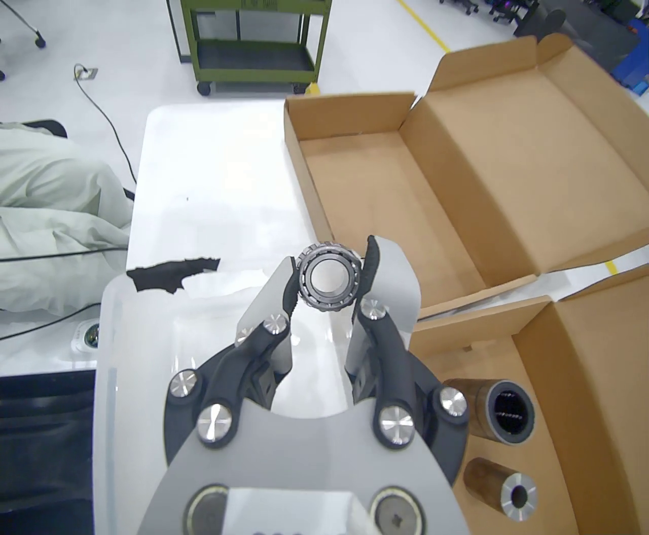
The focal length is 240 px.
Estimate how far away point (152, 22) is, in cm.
153.2
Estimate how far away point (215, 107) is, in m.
0.40
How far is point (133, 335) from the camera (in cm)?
24.0
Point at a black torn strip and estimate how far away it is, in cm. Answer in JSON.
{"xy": [173, 274], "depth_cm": 18.3}
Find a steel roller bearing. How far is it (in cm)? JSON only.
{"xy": [328, 282], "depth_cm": 12.6}
